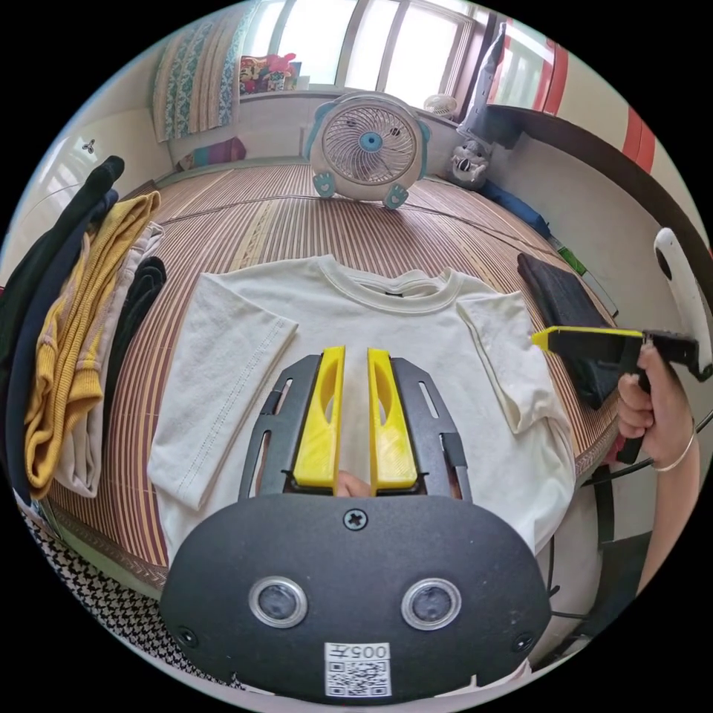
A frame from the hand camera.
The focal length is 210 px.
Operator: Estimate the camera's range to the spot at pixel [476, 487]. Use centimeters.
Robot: 16.0 cm
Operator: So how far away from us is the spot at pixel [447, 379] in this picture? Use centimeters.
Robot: 21.4 cm
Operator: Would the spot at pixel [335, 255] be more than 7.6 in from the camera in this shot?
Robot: yes
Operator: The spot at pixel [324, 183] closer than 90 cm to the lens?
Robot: yes
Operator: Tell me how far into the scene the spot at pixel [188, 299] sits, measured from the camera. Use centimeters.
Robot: 20.8 cm
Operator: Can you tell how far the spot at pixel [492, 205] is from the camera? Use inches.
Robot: 33.7 in
